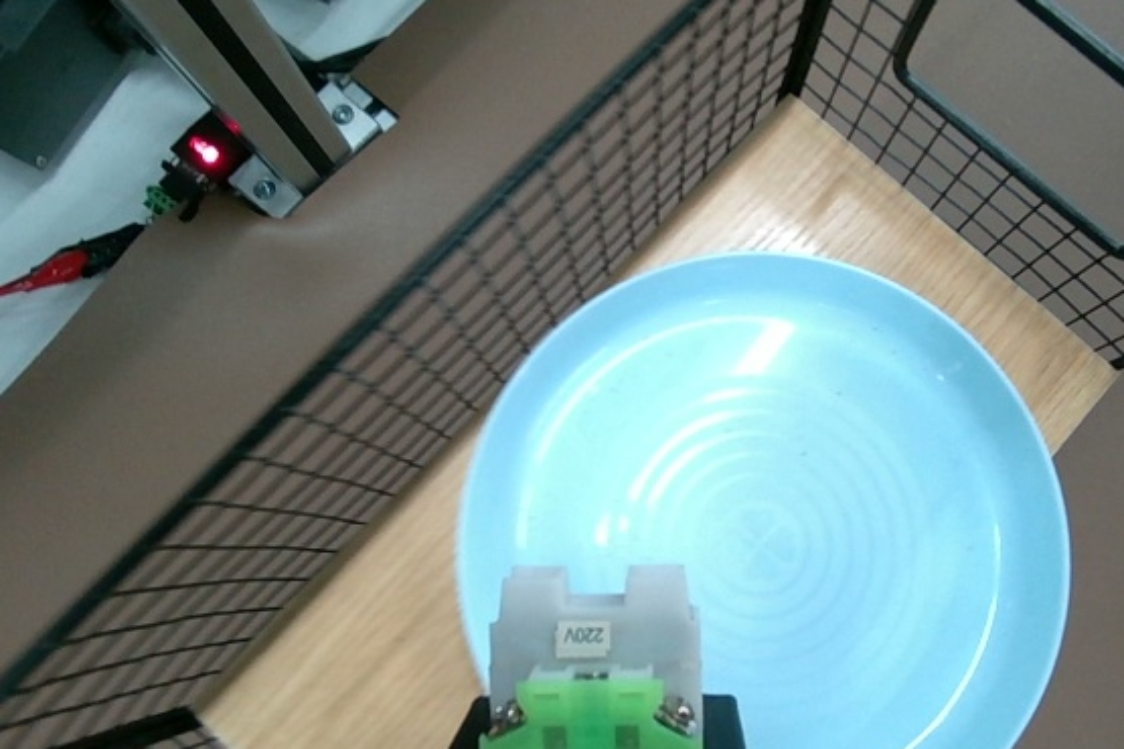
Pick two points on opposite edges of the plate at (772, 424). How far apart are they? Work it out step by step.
True size ≈ 18.5 cm
Edges: (499, 400), (1063, 632)
Size in the image = √((1063 − 499)² + (632 − 400)²) = 610 px
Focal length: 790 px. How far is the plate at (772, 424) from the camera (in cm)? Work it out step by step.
Depth = focal length × true size ÷ size in the image = 790 × 18.5 ÷ 610 = 24.0 cm
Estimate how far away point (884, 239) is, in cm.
27.5
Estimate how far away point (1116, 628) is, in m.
0.433
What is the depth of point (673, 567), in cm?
15.2
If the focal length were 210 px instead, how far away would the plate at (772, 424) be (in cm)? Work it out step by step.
Depth = focal length × true size ÷ size in the image = 210 × 18.5 ÷ 610 = 6.4 cm
